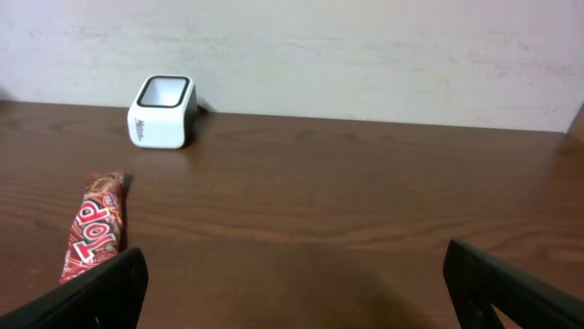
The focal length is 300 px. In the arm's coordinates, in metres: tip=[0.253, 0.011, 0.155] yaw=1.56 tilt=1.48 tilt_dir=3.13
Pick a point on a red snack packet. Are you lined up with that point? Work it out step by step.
Red snack packet: pixel (98, 225)
Where the gripper would land if it went straight down: below the image
Gap right in the image ≈ -0.193 m
Gap up in the image ≈ 0.166 m
Image right, in the arm's axes = (cos(yaw), sin(yaw)) = (cos(1.56), sin(1.56)) = (0.011, 1.000)
Image up, in the arm's axes = (-sin(yaw), cos(yaw)) = (-1.000, 0.011)
Move = gap right × image right + gap up × image up = -0.193 × (0.011, 1.000) + 0.166 × (-1.000, 0.011) = (-0.168, -0.191) m
Target = tip + move = (0.253, 0.011) + (-0.168, -0.191) = (0.085, -0.180) m
Distance to move = √((-0.168)² + (-0.191)²) = 0.254 m
Lined up (within 0.02 m)? 0.254 ≥ 0.02, so no
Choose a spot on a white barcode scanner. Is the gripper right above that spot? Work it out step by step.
White barcode scanner: pixel (162, 109)
Where the gripper would land if it went straight down: below the image
Gap right in the image ≈ -0.195 m
Gap up in the image ≈ 0.373 m
Image right, in the arm's axes = (cos(yaw), sin(yaw)) = (cos(1.56), sin(1.56)) = (0.011, 1.000)
Image up, in the arm's axes = (-sin(yaw), cos(yaw)) = (-1.000, 0.011)
Move = gap right × image right + gap up × image up = -0.195 × (0.011, 1.000) + 0.373 × (-1.000, 0.011) = (-0.375, -0.191) m
Target = tip + move = (0.253, 0.011) + (-0.375, -0.191) = (-0.122, -0.180) m
Distance to move = √((-0.375)² + (-0.191)²) = 0.421 m
Lined up (within 0.02 m)? 0.421 ≥ 0.02, so no
